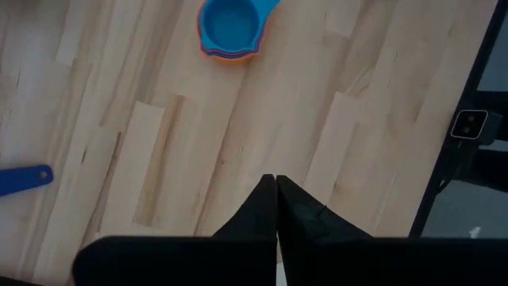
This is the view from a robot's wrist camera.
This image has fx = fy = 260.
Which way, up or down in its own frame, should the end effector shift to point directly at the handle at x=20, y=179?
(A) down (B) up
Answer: A
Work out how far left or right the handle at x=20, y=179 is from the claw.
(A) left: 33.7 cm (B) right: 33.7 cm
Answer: A
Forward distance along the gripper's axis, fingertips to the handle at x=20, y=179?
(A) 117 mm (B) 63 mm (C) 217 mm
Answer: C
